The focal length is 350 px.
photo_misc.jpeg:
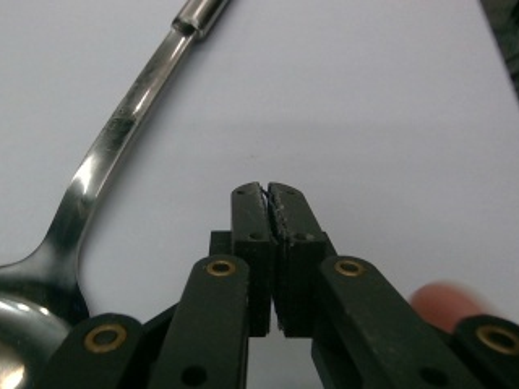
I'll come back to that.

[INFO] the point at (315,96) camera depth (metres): 0.18
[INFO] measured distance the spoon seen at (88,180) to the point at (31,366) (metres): 0.08
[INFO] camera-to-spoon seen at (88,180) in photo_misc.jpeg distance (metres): 0.16
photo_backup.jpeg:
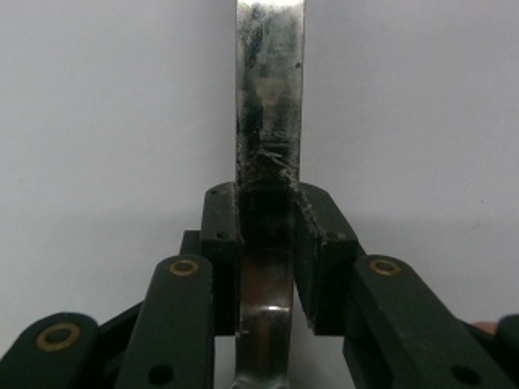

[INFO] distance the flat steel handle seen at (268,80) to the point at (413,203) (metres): 0.08
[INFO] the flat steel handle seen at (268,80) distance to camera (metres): 0.08
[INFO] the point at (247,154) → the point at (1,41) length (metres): 0.12
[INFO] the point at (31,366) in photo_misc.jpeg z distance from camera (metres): 0.11
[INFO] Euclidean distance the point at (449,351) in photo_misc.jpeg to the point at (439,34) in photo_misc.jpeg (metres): 0.20
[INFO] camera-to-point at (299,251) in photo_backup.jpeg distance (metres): 0.09
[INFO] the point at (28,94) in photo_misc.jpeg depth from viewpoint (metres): 0.20
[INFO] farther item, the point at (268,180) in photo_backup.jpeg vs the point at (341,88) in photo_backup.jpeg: point at (341,88) in photo_backup.jpeg
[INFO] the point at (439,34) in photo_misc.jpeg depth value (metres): 0.20
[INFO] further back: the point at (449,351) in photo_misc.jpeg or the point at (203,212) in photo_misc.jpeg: point at (203,212) in photo_misc.jpeg
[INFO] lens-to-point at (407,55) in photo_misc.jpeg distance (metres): 0.19
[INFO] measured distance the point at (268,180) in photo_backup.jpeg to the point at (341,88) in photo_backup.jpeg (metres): 0.06
